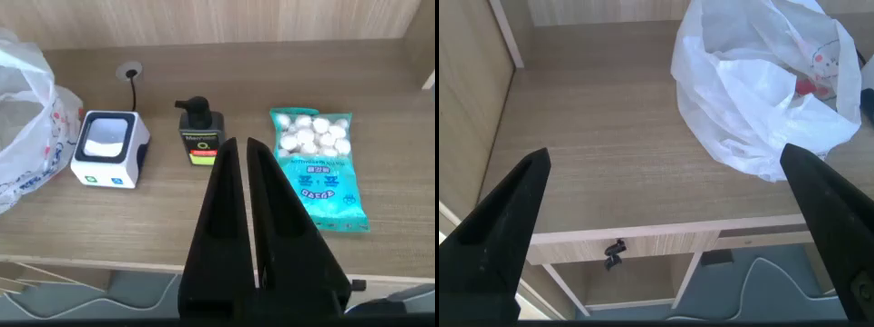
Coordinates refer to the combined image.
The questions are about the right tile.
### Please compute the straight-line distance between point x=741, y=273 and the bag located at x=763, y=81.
Approximately 0.801 m

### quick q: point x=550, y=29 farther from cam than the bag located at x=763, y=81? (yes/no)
Yes

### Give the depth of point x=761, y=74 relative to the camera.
Approximately 0.328 m

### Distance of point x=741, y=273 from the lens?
Approximately 0.975 m

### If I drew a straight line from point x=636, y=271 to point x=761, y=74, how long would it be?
Approximately 0.688 m

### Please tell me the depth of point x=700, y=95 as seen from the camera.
Approximately 0.388 m

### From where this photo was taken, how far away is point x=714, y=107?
Approximately 0.379 m

